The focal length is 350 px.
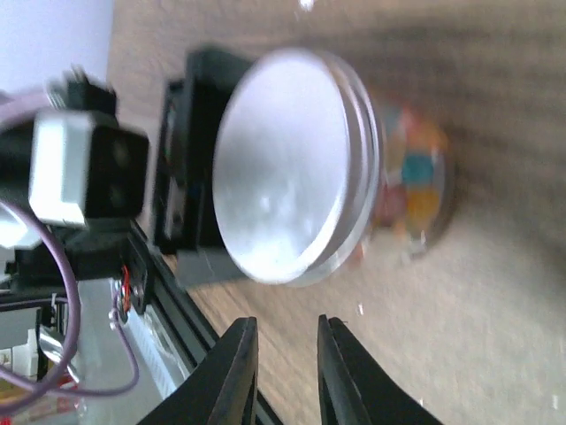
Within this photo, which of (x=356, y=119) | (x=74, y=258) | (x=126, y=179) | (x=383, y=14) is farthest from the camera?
(x=74, y=258)

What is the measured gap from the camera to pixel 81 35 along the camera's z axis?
1.937 ft

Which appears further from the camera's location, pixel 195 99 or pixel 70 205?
pixel 195 99

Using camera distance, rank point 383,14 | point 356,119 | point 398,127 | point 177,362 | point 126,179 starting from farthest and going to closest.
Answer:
point 177,362 → point 383,14 → point 126,179 → point 398,127 → point 356,119

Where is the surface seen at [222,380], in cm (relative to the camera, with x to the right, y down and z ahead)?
(-1.0, 3.0, 6.1)

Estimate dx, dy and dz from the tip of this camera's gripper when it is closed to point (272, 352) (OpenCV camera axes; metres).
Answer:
(-0.007, 0.060, 0.138)

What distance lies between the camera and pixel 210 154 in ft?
0.618

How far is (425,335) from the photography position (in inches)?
5.93

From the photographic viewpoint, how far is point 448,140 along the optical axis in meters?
0.144

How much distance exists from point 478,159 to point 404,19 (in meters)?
0.076

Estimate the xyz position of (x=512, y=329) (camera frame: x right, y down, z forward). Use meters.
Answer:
(0.085, 0.043, 0.125)

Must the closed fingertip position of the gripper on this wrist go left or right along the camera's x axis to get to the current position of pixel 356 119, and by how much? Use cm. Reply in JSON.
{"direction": "right", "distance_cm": 2.0}

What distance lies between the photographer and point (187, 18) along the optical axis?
0.343 meters

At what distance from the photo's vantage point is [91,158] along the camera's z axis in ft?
0.420

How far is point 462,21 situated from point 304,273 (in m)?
0.121

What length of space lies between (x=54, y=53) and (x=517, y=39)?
2.245ft

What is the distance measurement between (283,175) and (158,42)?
0.370m

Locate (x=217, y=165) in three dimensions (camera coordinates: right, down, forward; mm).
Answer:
(-29, -22, 158)

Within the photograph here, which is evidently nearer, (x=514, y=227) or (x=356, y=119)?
(x=356, y=119)

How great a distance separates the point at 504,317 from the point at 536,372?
0.064 ft

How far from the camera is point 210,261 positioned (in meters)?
0.170

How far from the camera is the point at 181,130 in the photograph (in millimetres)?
180

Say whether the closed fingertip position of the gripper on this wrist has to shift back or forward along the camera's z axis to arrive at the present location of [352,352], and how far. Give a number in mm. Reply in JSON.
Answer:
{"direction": "back", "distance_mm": 25}

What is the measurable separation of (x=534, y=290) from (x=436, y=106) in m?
0.081

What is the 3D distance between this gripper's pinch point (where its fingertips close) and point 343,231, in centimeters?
3.4

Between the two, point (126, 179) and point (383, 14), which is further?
point (383, 14)

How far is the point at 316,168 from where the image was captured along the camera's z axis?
0.106 metres
